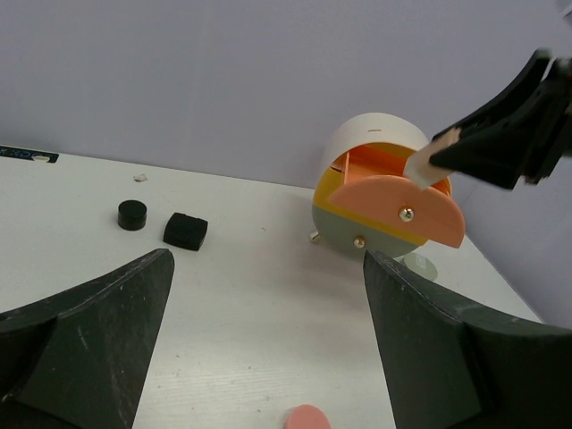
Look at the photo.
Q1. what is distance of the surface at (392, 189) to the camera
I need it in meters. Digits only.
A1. 0.479

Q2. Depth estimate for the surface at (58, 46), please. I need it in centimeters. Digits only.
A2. 57.2

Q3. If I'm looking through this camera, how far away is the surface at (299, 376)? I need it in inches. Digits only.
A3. 18.8

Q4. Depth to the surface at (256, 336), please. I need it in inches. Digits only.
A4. 19.9

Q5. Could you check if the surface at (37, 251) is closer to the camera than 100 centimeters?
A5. yes

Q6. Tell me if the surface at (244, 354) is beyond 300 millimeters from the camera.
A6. yes

